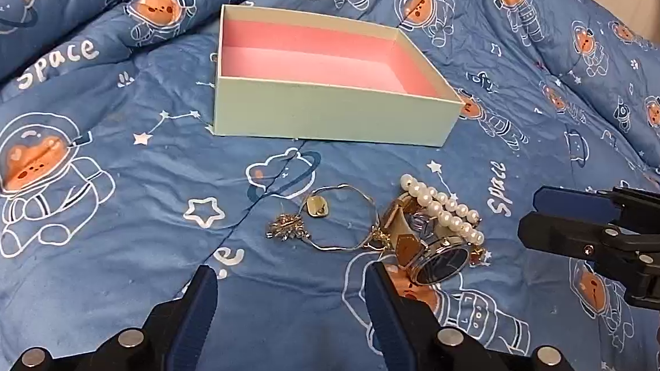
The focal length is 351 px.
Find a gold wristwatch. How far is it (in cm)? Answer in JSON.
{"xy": [442, 260], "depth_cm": 18.5}
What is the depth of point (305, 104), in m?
0.243
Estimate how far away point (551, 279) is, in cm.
20.8
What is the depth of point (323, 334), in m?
0.156
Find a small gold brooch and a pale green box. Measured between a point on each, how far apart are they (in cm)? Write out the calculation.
Small gold brooch: pixel (288, 226), depth ~ 20.3 cm
Pale green box: pixel (327, 109), depth ~ 24.8 cm
Difference across the image ~ 8.3 cm
Depth difference = 24.8 - 20.3 = 4.5 cm
Total distance = sqrt(difference across the image**2 + depth difference**2) = sqrt(8.3**2 + 4.5**2) = 9.4 cm
